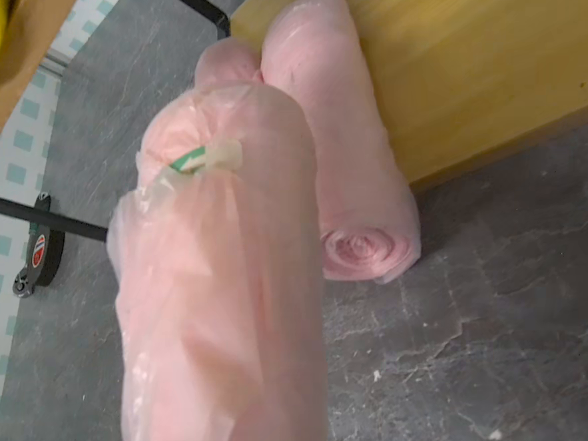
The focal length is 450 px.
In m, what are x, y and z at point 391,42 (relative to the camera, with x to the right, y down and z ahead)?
(0.048, -0.086, 0.253)

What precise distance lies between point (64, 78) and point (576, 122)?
0.80 m

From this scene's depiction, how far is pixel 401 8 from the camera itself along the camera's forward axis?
0.837 feet

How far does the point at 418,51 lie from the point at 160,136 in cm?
15.7

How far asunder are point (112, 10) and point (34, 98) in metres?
0.25

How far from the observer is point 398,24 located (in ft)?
0.83

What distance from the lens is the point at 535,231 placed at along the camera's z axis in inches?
7.45

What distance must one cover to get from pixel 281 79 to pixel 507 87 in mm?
99

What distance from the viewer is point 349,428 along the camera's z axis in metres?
0.21

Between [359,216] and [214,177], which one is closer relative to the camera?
[214,177]

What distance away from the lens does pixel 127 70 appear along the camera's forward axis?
1.801ft

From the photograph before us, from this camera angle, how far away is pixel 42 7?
116mm

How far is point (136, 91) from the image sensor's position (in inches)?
20.09

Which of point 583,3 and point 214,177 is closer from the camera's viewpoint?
point 214,177

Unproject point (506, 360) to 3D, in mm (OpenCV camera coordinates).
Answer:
(79, 51, 182)

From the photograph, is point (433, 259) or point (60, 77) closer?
point (433, 259)

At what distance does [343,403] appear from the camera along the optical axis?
0.724 ft
